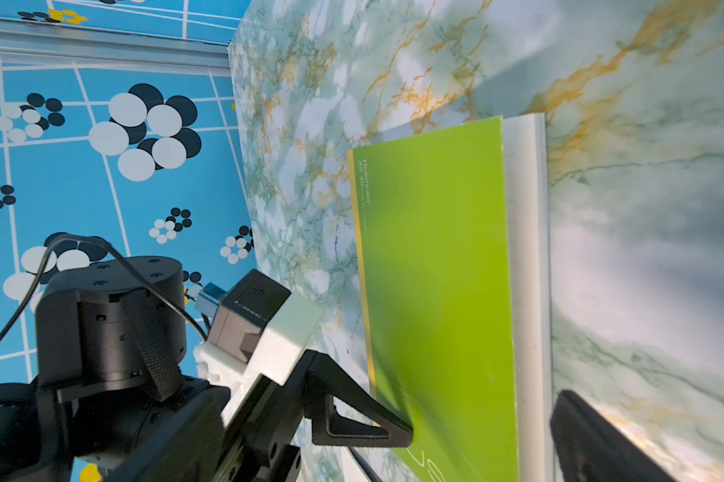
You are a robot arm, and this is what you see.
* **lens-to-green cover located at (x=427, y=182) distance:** 18.1 cm
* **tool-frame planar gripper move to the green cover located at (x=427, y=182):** 2.8 cm right, then 2.2 cm up
